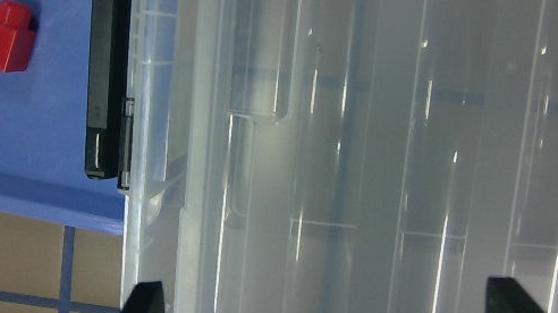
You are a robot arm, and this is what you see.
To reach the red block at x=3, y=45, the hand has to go left.
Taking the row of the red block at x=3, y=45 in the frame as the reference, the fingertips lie below it.
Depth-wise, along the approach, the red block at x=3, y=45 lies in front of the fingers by 0.28 m.
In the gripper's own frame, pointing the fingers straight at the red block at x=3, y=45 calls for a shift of 0.24 m left and 0.07 m up.
